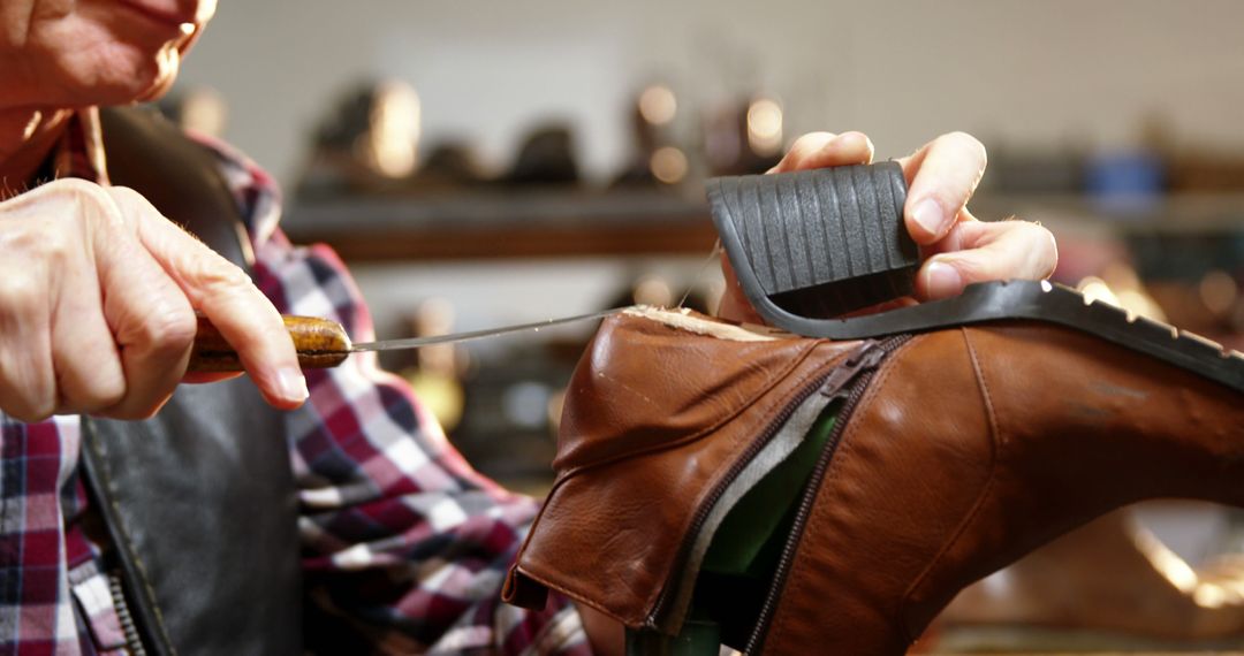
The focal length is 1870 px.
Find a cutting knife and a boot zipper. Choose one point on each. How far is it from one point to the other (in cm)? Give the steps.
Cutting knife: pixel (338, 344), depth ~ 77.9 cm
Boot zipper: pixel (756, 447), depth ~ 80.5 cm
Offset in the image plane ~ 18.1 cm
Depth offset = 80.5 - 77.9 = 2.6 cm
Distance = sqrt(offset in the image plane**2 + depth offset**2) = sqrt(18.1**2 + 2.6**2) = 18.3 cm
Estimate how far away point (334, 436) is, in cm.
118.3
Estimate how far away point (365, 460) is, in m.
1.18
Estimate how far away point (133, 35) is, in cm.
99.2
